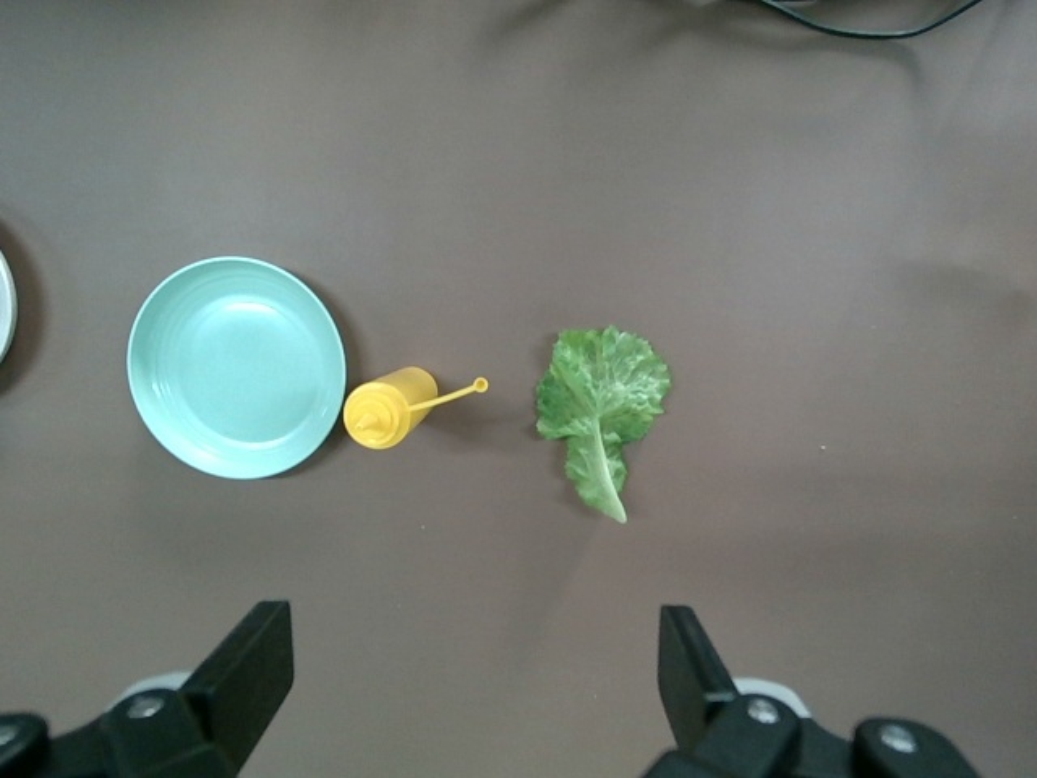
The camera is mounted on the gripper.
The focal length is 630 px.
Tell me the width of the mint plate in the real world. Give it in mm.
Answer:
199
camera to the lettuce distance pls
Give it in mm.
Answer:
560
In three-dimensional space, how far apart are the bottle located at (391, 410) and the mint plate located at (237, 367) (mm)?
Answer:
226
